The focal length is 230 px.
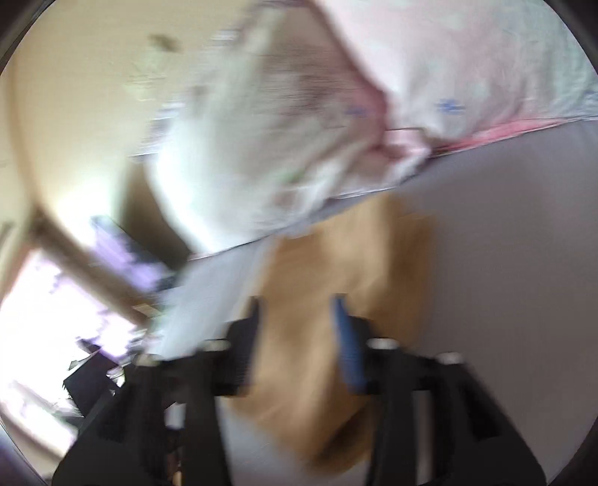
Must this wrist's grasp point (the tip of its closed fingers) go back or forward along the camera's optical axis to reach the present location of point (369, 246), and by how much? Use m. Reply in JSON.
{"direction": "forward", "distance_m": 0.049}

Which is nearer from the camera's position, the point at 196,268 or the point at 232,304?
the point at 232,304

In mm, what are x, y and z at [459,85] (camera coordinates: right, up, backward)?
(172, 169, -154)

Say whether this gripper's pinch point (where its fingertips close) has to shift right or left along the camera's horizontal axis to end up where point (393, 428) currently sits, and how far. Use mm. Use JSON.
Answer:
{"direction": "right", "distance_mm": 24}

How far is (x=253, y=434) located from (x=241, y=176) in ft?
1.141

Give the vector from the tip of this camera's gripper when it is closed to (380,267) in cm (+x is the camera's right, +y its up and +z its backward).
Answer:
(5.8, 1.9, -2.9)

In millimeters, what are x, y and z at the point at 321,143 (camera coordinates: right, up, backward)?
(31, 134, -286)

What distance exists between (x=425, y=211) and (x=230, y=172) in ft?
0.935

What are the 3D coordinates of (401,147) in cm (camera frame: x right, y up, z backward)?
(13.6, 12.6, -26.1)

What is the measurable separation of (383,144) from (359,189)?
74mm

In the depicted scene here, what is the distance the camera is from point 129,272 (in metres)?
2.353

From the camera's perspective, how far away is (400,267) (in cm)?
16.6

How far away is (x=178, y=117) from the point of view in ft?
1.060

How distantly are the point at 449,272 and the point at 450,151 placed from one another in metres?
0.178

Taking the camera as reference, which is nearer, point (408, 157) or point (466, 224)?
point (466, 224)

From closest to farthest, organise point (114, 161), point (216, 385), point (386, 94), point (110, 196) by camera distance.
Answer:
1. point (216, 385)
2. point (386, 94)
3. point (114, 161)
4. point (110, 196)

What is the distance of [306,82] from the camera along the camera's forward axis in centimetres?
24.1

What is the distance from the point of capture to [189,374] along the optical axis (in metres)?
0.064

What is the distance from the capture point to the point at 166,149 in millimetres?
399

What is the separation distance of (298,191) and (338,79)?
0.175m

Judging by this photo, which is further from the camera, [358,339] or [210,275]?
[210,275]

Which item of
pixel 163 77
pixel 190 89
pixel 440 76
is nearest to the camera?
pixel 440 76

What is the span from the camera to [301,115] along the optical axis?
0.269m

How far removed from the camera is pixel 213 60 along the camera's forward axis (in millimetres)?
248

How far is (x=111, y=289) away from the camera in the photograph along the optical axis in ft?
7.356

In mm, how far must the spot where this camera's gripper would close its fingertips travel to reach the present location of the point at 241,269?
317

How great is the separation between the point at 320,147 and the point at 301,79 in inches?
3.87
